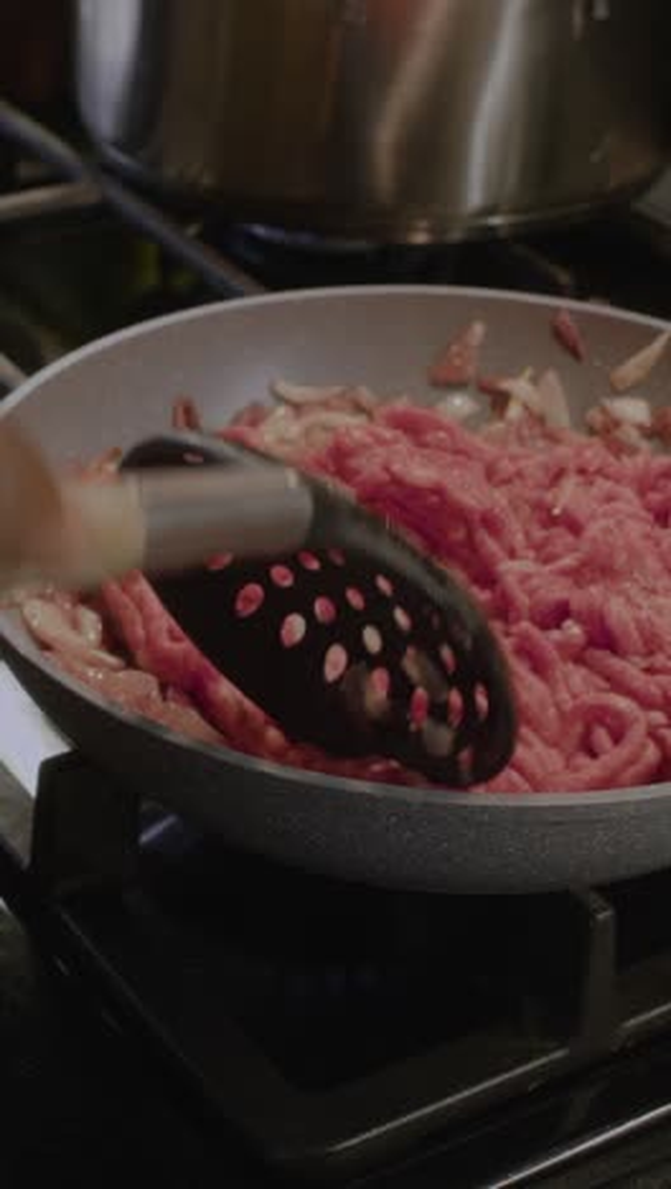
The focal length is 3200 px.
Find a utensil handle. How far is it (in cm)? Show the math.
Pixel: (219, 514)
Edges: (143, 519), (311, 509)
Size in pixels = sqrt((311 - 143)^2 + (519 - 509)^2) = 168 px
Actual size ≈ 3.9 cm
Distance from the camera = focal length * actual size / size in pixels = 3200 * 3.9 / 168 = 74.3 cm
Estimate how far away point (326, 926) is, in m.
0.841
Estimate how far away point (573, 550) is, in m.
0.920
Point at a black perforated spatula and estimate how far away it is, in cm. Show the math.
Pixel: (321, 608)
Edges: (128, 456), (504, 760)
Size in pixels = sqrt((504 - 128)^2 + (760 - 456)^2) = 484 px
Actual size ≈ 12.0 cm
Distance from the camera = focal length * actual size / size in pixels = 3200 * 12.0 / 484 = 79.3 cm
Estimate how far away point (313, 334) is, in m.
1.032
